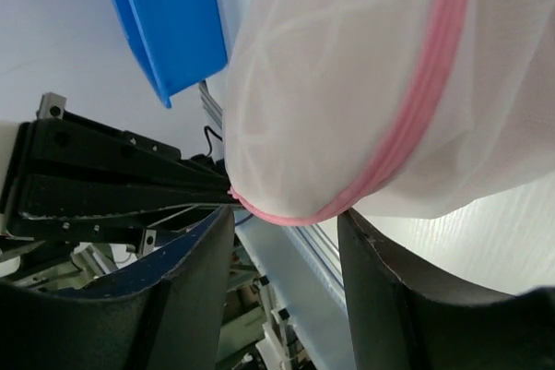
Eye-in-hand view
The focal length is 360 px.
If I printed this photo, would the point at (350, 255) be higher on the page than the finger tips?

no

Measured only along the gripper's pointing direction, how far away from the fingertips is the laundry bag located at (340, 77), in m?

0.027 m

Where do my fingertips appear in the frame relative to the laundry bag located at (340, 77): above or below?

below

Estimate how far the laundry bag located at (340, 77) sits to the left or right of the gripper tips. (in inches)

0.8 in right

